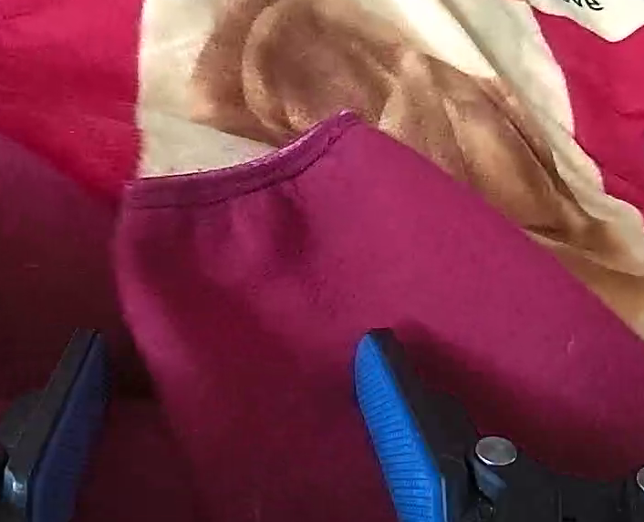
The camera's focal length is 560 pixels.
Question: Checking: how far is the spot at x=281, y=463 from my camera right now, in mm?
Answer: About 108 mm

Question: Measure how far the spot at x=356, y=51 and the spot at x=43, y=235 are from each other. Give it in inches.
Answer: About 6.9 in

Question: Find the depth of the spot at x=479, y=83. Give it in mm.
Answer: About 269 mm

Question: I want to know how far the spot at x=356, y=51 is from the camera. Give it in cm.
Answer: About 24.4 cm

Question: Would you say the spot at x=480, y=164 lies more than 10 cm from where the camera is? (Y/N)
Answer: Y

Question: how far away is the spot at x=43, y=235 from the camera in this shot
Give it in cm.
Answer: About 11.8 cm

